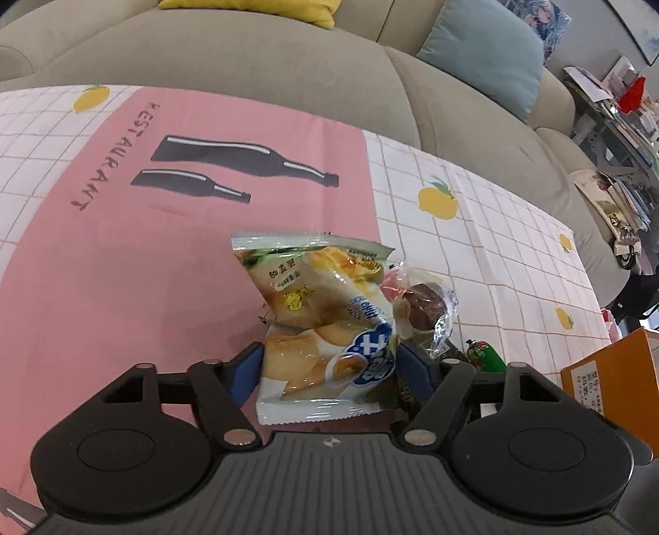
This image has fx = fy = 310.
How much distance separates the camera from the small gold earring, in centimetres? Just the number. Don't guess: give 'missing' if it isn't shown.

missing

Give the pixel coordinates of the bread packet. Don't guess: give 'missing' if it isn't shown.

(325, 324)

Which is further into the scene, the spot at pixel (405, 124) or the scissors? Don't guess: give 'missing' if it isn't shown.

missing

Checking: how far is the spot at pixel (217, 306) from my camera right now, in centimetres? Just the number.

18.0

